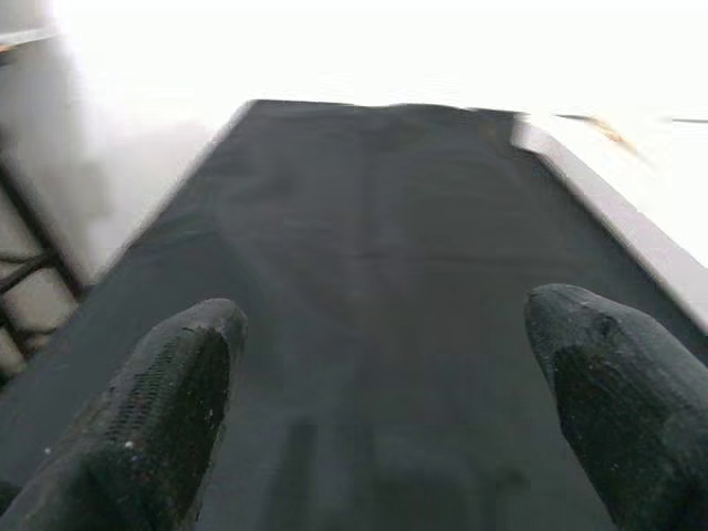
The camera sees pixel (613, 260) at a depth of 36.6 centimeters.
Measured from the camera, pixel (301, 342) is 28.5 centimeters away.
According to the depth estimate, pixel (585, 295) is 8.8 centimeters from the camera.
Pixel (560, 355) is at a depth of 8.4 centimeters.
